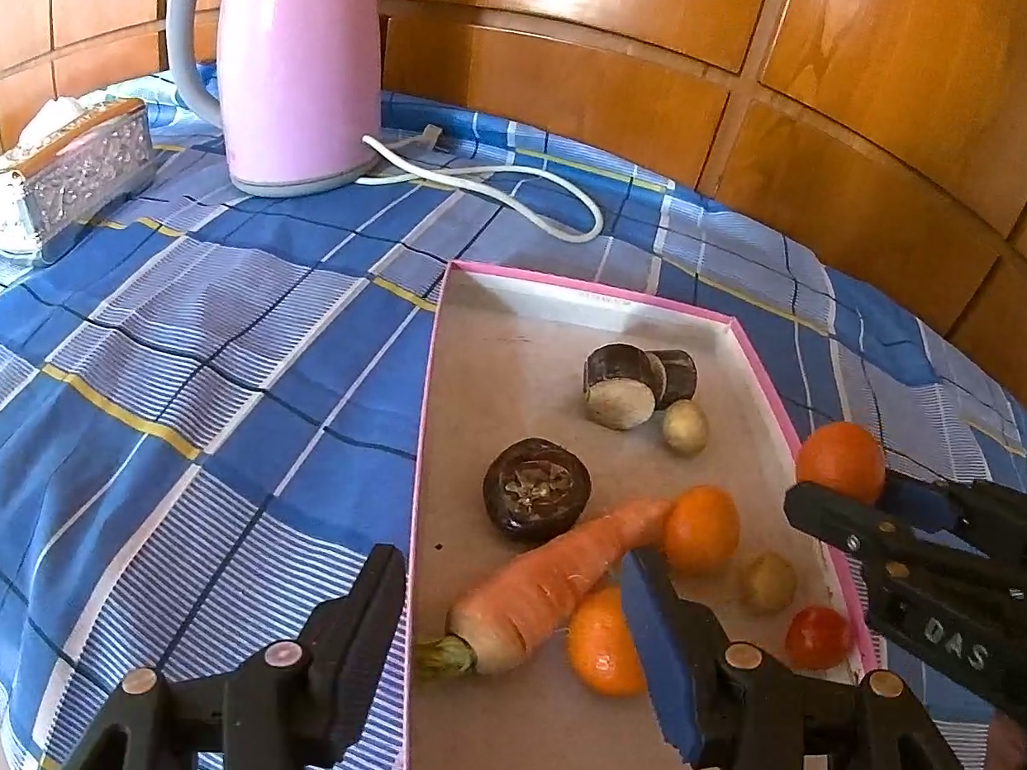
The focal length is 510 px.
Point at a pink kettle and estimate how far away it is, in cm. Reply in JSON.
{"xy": [297, 38], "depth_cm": 27.4}
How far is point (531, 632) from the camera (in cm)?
15.1
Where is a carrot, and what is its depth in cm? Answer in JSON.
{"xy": [516, 609], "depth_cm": 15.1}
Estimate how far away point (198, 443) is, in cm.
20.0
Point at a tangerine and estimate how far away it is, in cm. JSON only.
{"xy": [599, 646], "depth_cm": 15.0}
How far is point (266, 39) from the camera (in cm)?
26.6
